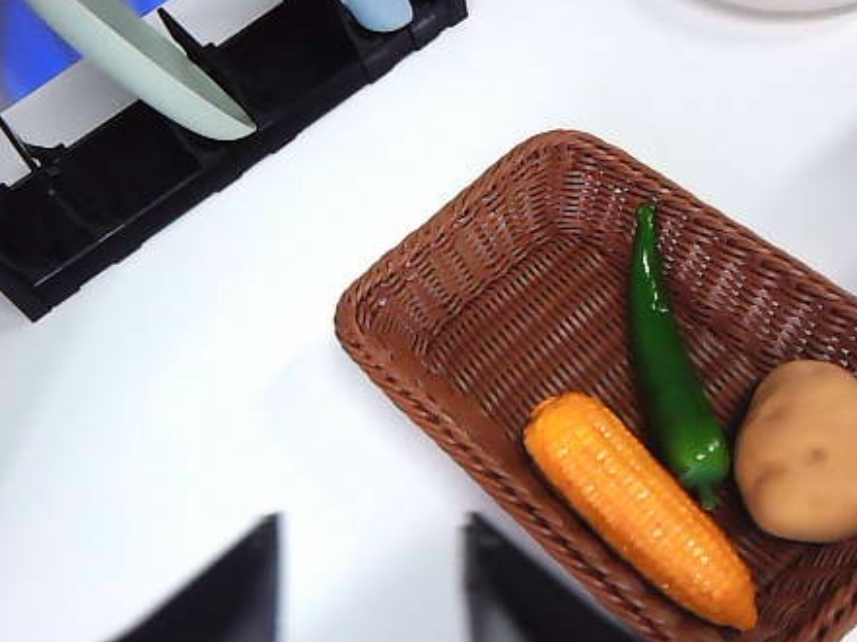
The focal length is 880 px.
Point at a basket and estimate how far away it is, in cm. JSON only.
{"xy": [407, 318], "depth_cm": 52.8}
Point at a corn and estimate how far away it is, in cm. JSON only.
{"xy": [638, 504], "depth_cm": 41.0}
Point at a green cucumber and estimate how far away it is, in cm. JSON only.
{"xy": [671, 366], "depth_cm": 46.1}
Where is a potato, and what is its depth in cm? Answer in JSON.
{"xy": [813, 450], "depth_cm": 39.3}
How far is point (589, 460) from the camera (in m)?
0.423
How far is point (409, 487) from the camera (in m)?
0.505
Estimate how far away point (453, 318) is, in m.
0.545
